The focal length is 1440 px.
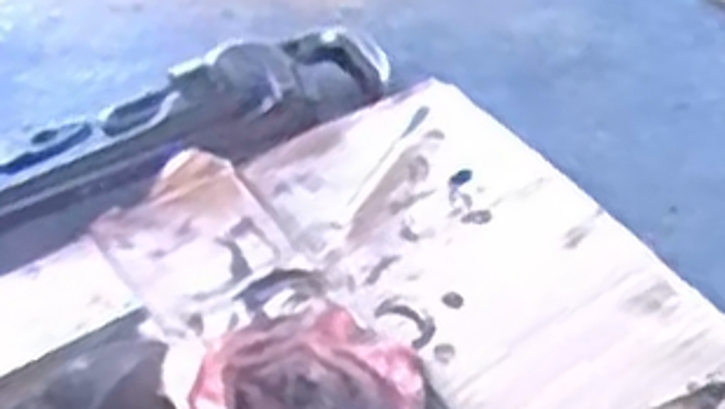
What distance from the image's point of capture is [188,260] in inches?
37.19

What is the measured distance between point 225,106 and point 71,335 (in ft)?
0.667

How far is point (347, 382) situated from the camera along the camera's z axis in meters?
0.840

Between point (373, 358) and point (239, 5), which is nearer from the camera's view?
point (373, 358)

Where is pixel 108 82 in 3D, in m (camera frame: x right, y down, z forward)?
(-0.182, -0.087, 1.059)

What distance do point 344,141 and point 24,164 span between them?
0.220 meters

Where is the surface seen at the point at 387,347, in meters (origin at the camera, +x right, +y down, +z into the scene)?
(0.015, 0.086, 0.863)

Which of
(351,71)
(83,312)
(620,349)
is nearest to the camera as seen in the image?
(620,349)

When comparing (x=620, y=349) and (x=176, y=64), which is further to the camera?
(x=176, y=64)

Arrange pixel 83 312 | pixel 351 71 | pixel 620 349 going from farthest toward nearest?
1. pixel 351 71
2. pixel 83 312
3. pixel 620 349

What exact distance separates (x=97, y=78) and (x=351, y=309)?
295mm

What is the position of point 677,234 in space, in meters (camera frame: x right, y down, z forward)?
(0.210, 0.020, 0.946)

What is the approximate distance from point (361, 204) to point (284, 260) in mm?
66

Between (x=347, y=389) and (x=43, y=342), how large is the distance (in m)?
0.209

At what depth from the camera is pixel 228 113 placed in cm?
102.0

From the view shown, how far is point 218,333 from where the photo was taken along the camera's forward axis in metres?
0.888

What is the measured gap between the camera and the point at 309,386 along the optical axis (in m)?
0.837

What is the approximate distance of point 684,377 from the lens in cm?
81.2

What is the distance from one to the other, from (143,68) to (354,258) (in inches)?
10.13

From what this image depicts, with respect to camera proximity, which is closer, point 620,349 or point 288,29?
point 620,349

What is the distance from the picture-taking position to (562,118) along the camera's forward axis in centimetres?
102.6

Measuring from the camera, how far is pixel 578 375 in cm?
83.2

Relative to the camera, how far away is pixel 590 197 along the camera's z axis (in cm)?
93.7
